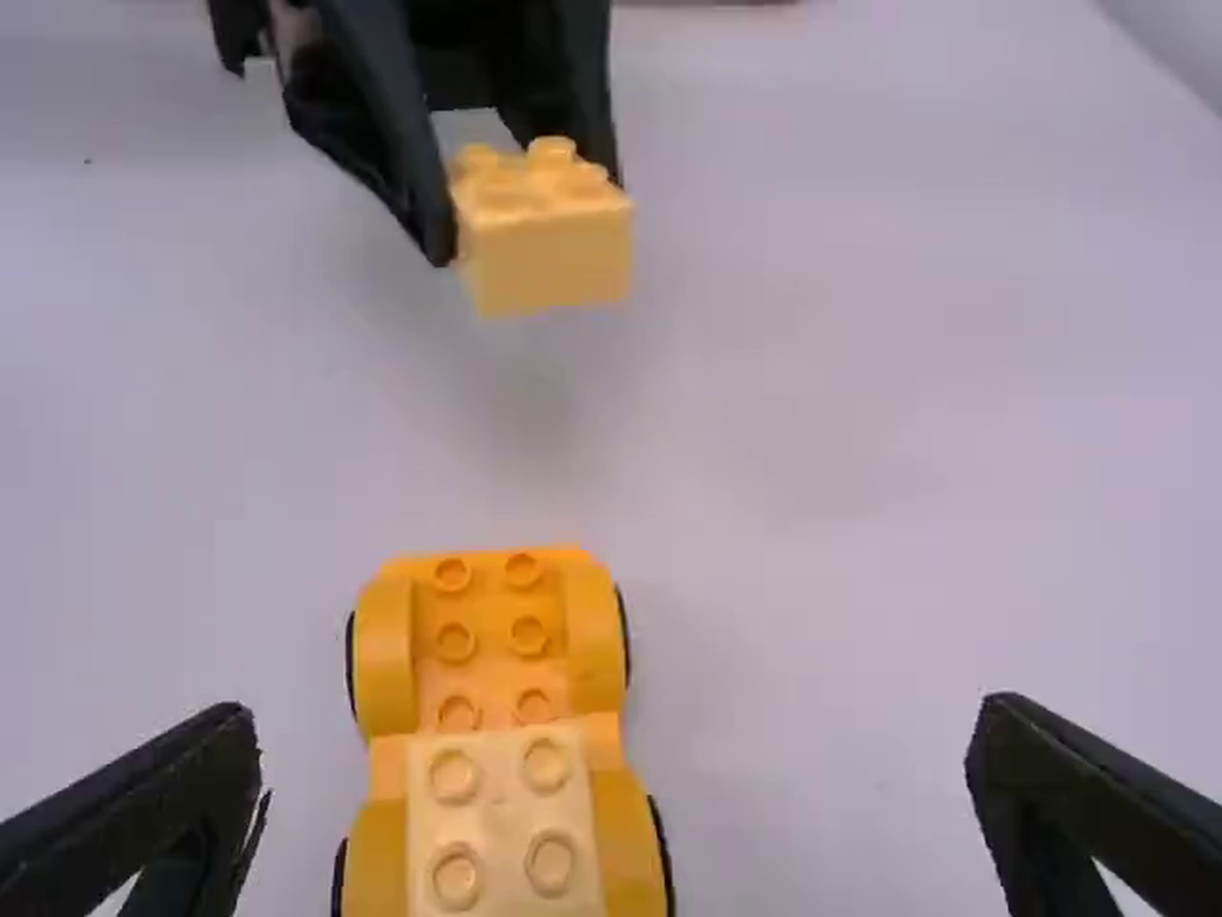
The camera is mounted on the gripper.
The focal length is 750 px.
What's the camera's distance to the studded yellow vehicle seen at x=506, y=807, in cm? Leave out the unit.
13.1
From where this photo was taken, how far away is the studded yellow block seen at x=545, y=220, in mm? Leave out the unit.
138
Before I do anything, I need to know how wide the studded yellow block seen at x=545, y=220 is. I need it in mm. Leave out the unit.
33
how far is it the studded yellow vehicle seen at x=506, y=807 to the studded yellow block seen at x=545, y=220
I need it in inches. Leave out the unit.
4.2
